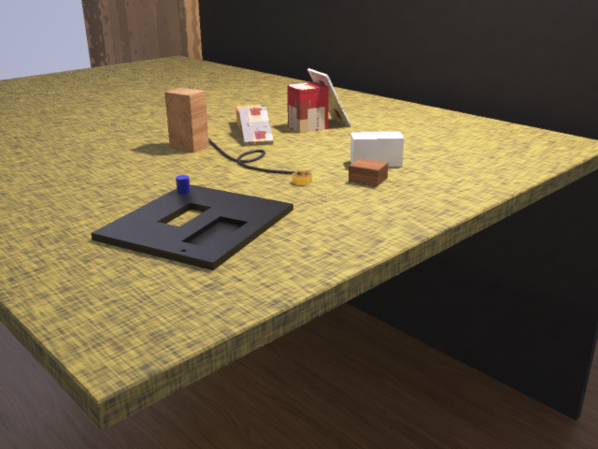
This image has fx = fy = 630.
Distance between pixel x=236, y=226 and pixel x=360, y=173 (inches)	9.0 inches
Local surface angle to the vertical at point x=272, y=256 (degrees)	90 deg
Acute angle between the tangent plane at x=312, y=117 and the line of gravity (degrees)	0 deg
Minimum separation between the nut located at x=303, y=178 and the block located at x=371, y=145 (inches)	3.5 inches
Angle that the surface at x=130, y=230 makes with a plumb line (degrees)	90 deg
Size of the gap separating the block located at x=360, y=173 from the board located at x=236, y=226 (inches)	5.3 inches
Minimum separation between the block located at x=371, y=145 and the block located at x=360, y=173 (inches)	1.2 inches
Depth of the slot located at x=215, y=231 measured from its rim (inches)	0.3 inches
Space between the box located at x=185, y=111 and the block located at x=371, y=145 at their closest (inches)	10.0 inches
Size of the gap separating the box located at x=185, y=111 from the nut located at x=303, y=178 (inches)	8.7 inches
